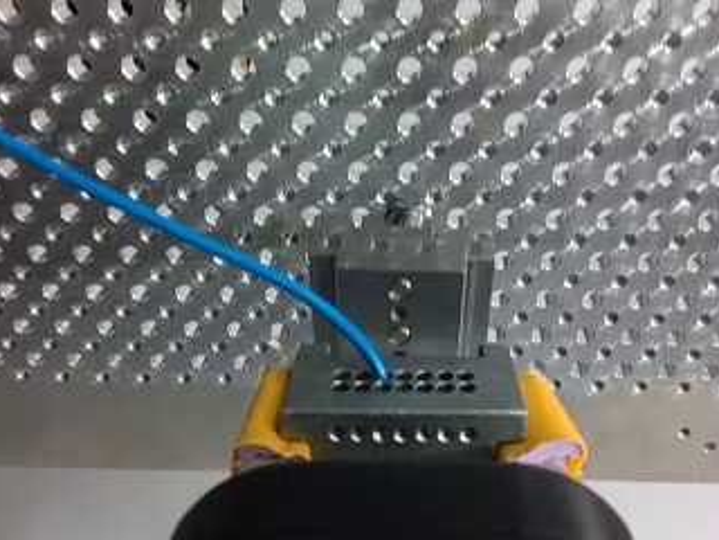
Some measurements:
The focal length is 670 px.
Which of the two, pixel column 605, row 59 or pixel column 452, row 424, is further from the camera?
[a] pixel column 605, row 59 [b] pixel column 452, row 424
a
Which of the two, pixel column 560, row 138 or pixel column 463, row 435, is further from the camera?
[a] pixel column 463, row 435 [b] pixel column 560, row 138
b
What's the distance from my viewpoint to pixel column 419, row 61?
[a] 0.05m [b] 0.11m [c] 0.24m
c
